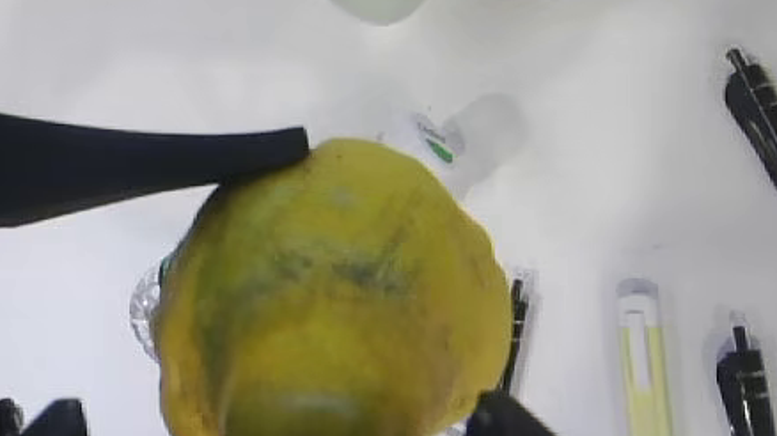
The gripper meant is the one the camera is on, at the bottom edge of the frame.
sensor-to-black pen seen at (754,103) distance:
32.1 centimetres
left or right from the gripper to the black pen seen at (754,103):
right
